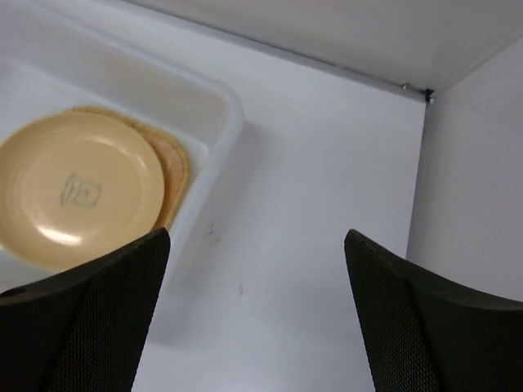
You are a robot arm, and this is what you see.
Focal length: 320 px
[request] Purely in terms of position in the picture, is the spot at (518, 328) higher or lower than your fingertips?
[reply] lower
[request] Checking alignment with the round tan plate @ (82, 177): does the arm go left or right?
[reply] left
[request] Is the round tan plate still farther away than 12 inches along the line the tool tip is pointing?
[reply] no
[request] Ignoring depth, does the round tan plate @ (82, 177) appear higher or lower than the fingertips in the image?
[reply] higher
